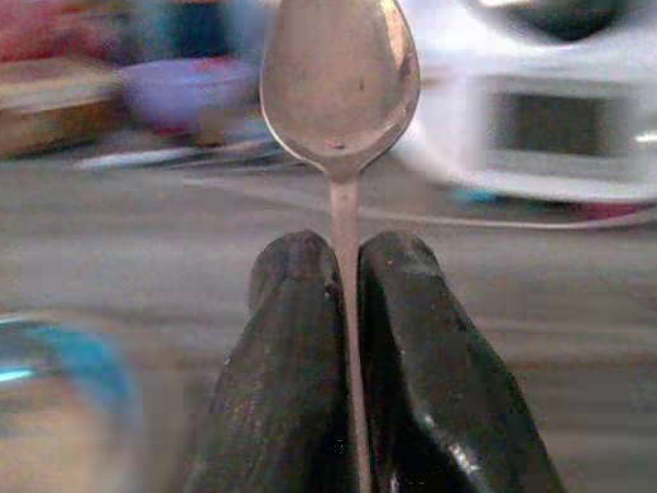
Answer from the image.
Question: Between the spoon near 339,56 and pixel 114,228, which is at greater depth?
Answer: pixel 114,228

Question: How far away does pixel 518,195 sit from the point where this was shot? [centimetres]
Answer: 39.0 centimetres

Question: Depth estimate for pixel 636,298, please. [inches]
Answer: 11.9 inches

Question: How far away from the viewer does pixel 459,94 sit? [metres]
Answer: 0.405 metres

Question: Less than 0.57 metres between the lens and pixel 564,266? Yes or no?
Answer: yes

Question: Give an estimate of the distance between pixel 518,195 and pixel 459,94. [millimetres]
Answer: 92 millimetres

